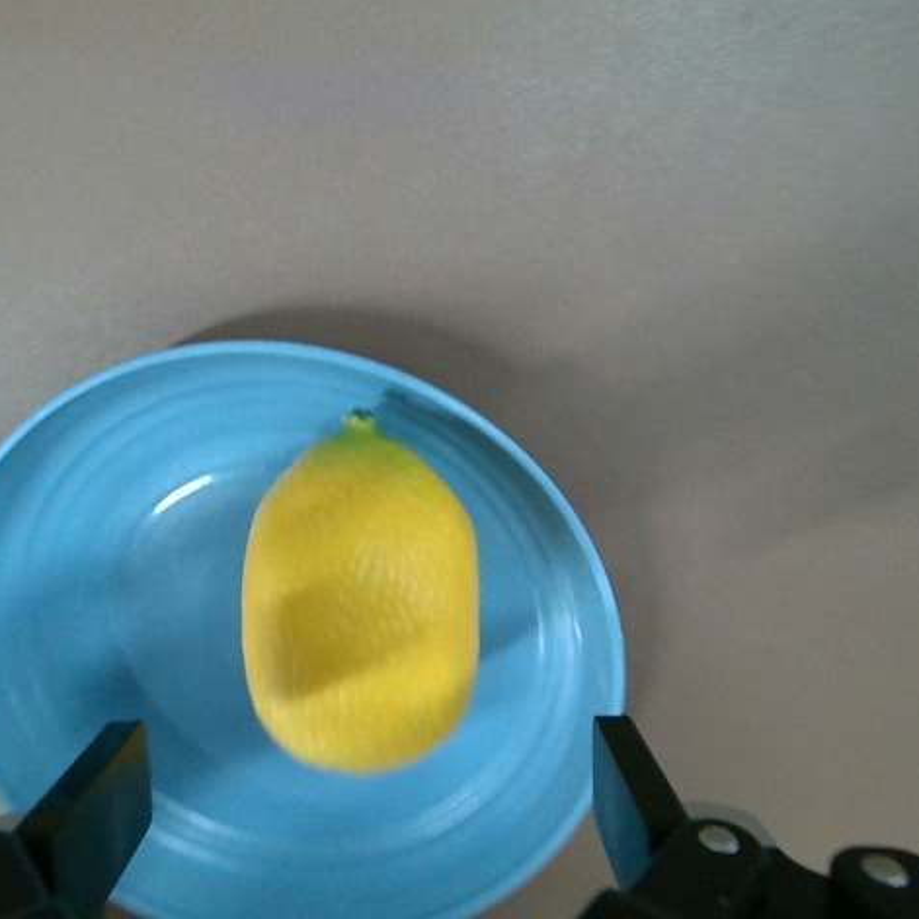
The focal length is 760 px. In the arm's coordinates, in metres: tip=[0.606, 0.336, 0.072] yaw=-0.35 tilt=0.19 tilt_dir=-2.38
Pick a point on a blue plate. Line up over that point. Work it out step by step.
Blue plate: at (45, 549)
Going straight down, the gripper lands at: (380, 693)
Offset right in the picture ≈ -0.108 m
Offset up in the picture ≈ 0.012 m
Picture right, in the arm's axes = (cos(yaw), sin(yaw)) = (cos(-0.35), sin(-0.35)) = (0.939, -0.343)
Picture up, in the arm's axes = (-sin(yaw), cos(yaw)) = (0.343, 0.939)
Move = offset right × picture right + offset up × picture up = -0.108 × (0.939, -0.343) + 0.012 × (0.343, 0.939) = (-0.097, 0.048) m
New position = tip + move = (0.606, 0.336) + (-0.097, 0.048) = (0.509, 0.384) m
Distance to move = √((-0.097)² + 0.048²) = 0.108 m
Lined up before the move (within 0.02 m)? 0.108 ≥ 0.02, so no
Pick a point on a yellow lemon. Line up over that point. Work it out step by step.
Yellow lemon: at (363, 599)
Going straight down, the gripper lands at: (380, 693)
Offset right in the picture ≈ -0.003 m
Offset up in the picture ≈ 0.021 m
Picture right, in the arm's axes = (cos(yaw), sin(yaw)) = (cos(-0.35), sin(-0.35)) = (0.939, -0.343)
Picture up, in the arm's axes = (-sin(yaw), cos(yaw)) = (0.343, 0.939)
Move = offset right × picture right + offset up × picture up = -0.003 × (0.939, -0.343) + 0.021 × (0.343, 0.939) = (0.004, 0.021) m
New position = tip + move = (0.606, 0.336) + (0.004, 0.021) = (0.610, 0.357) m
Distance to move = √(0.004² + 0.021²) = 0.021 m
Lined up before the move (within 0.02 m)? 0.021 ≥ 0.02, so no
